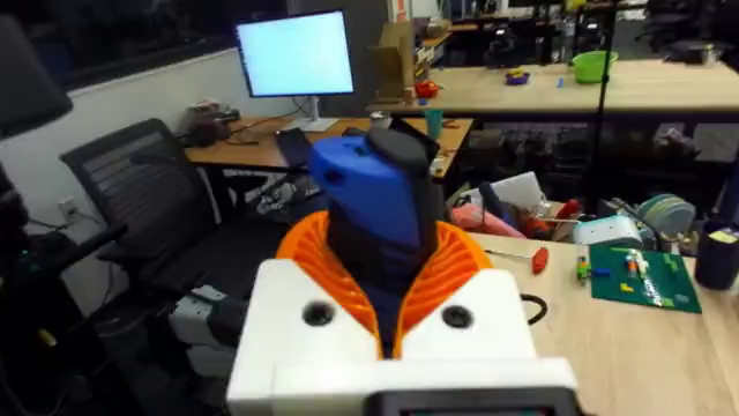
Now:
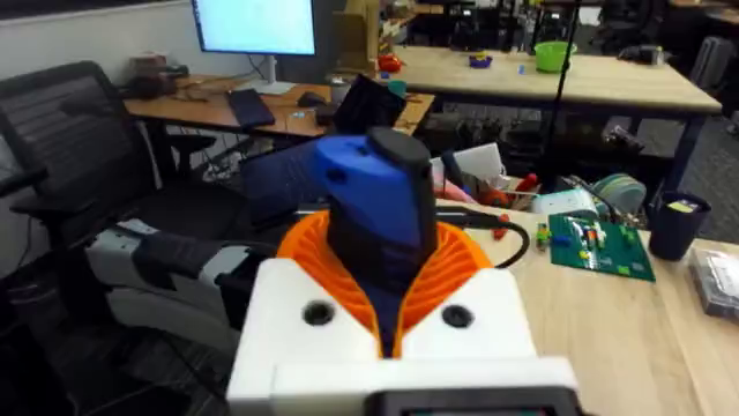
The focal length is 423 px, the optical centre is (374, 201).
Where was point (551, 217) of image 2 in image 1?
[591, 248]
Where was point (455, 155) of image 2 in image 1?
[493, 185]
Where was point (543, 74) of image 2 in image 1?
[583, 86]
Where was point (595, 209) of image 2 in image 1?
[638, 236]
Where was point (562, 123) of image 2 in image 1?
[610, 131]
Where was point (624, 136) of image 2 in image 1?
[678, 140]
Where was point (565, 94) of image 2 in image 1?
[607, 106]
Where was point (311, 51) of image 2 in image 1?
[349, 88]
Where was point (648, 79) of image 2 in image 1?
[699, 81]
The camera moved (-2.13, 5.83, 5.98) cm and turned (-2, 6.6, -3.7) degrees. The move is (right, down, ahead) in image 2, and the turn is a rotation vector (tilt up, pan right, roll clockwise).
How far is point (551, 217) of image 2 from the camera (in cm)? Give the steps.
In image 1: (591, 248)
Lens distortion: small
Without the rotation = (591, 248) rotated by (2, -6.6, 3.7) degrees = (529, 243)
Shift in y = 243 - 217 = 26 px
Pixels from centre = 243 - 201 = 42 px
Depth = (focal length × move down - pixels from centre × move ahead) / shift = (423 × 5.83 - 42 × 5.98) / 26 = (2466.09 - 251.16) / 26 = 2214.93 / 26 = 85.2 cm
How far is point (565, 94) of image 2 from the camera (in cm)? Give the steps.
In image 1: (607, 106)
Lens distortion: small
Without the rotation = (607, 106) rotated by (2, -6.6, 3.7) degrees = (554, 109)
Shift in y = 109 - 94 = 15 px
Pixels from centre = 109 - 201 = -92 px
Depth = (focal length × move down - pixels from centre × move ahead) / shift = (423 × 5.83 - (-92) × 5.98) / 15 = (2466.09 - (-550.16)) / 15 = 3016.25 / 15 = 201.1 cm
